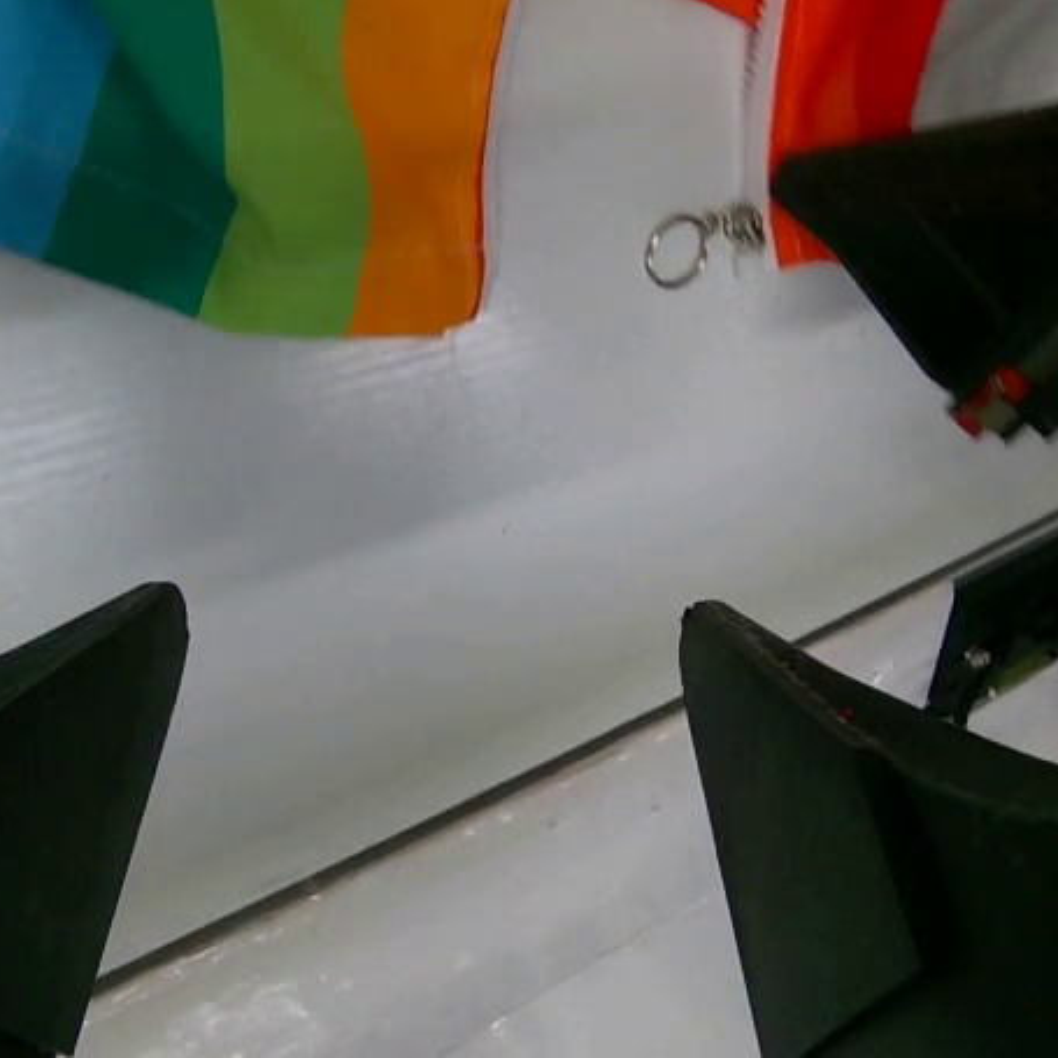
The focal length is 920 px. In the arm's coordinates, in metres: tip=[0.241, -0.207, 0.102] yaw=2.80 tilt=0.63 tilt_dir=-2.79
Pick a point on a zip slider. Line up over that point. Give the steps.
Zip slider: at (735, 222)
Going straight down, the gripper lands at: (255, 416)
Error right in the picture ≈ 0.145 m
Error up in the picture ≈ 0.034 m
Picture right, in the arm's axes = (cos(yaw), sin(yaw)) = (cos(2.80), sin(2.80)) = (-0.942, 0.335)
Picture up, in the arm's axes = (-sin(yaw), cos(yaw)) = (-0.335, -0.942)
Move = error right × picture right + error up × picture up = 0.145 × (-0.942, 0.335) + 0.034 × (-0.335, -0.942) = (-0.148, 0.017) m
Goal = tip + move = (0.241, -0.207) + (-0.148, 0.017) = (0.093, -0.190) m
Distance to move = √((-0.148)² + 0.017²) = 0.149 m
Lined up before moving (within 0.02 m)? 0.149 ≥ 0.02, so no
